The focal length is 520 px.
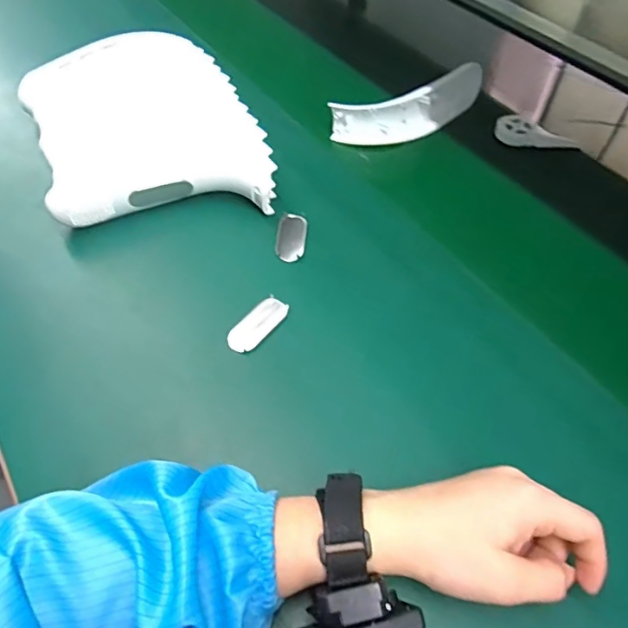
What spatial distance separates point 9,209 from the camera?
0.515 meters

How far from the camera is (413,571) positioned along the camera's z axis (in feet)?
0.913

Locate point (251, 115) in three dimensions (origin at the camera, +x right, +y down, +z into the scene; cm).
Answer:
(-6.5, -20.6, 53.6)

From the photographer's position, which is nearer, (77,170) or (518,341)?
(518,341)

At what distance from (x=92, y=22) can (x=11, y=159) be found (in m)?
0.428

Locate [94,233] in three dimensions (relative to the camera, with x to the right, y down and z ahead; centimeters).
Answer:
(-20.9, -7.6, 49.3)

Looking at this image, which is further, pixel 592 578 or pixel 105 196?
pixel 105 196

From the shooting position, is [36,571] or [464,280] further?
[464,280]

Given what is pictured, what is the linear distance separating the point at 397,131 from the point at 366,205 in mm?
144

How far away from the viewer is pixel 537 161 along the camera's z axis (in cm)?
102.0

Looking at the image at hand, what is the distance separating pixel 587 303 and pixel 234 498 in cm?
39.5

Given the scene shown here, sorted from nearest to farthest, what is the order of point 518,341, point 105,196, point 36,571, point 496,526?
point 36,571 → point 496,526 → point 518,341 → point 105,196

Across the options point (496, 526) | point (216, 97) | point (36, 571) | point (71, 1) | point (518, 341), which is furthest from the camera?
point (71, 1)

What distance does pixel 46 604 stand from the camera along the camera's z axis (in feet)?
0.799

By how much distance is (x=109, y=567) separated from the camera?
255mm

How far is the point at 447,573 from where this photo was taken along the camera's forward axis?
0.274 m

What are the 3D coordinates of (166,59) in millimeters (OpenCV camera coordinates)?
(-168, -290, 588)

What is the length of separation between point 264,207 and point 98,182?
0.155 metres

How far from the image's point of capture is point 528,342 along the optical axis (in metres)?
0.418

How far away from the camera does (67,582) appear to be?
0.248 m

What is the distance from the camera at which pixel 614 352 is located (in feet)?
1.559

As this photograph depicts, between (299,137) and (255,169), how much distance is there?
0.348ft

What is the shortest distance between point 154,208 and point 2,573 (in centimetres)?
34.2
